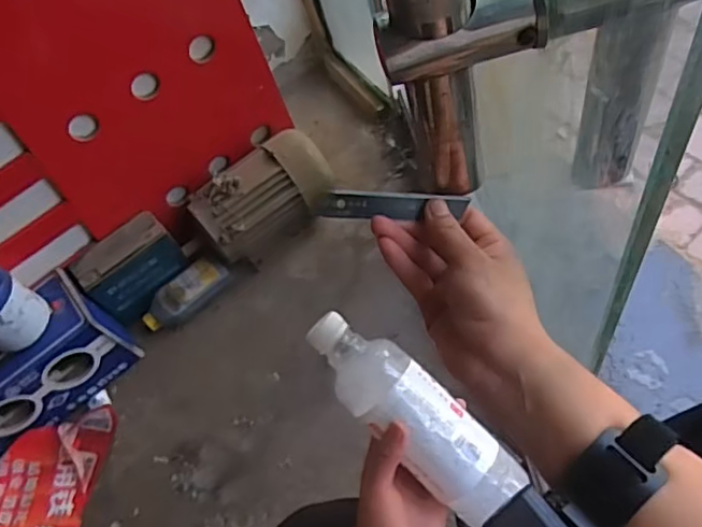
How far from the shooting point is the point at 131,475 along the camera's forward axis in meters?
1.172

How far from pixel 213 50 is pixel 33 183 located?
383 mm

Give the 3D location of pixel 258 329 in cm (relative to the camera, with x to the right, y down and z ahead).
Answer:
(-18.7, 13.4, 129.2)

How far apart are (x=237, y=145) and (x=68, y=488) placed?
729 millimetres

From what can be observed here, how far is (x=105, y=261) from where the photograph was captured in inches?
48.44

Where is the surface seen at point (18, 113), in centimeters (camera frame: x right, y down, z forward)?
(-51.4, -23.3, 101.3)

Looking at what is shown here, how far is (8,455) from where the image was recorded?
4.022 ft

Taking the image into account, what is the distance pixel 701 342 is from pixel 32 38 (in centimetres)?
120.2

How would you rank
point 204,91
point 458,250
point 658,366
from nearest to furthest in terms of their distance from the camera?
point 458,250 < point 658,366 < point 204,91

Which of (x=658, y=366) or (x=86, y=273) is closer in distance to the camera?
(x=658, y=366)

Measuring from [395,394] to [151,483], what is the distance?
2.737 feet

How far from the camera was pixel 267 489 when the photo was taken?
1.123m

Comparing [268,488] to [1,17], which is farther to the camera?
[268,488]

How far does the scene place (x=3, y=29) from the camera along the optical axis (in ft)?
3.013

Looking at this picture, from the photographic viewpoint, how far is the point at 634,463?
0.981 ft

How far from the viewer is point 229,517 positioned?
1.108 m

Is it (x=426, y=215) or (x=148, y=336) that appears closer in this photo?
(x=426, y=215)

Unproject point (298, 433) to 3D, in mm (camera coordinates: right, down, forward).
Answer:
(-99, 324, 1203)

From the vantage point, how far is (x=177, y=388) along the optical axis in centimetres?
126.6

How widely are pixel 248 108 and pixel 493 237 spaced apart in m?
0.968

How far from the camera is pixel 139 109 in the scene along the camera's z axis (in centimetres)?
113.1

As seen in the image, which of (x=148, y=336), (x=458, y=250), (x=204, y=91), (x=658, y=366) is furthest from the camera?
(x=148, y=336)

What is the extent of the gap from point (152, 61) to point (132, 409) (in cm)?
65.1
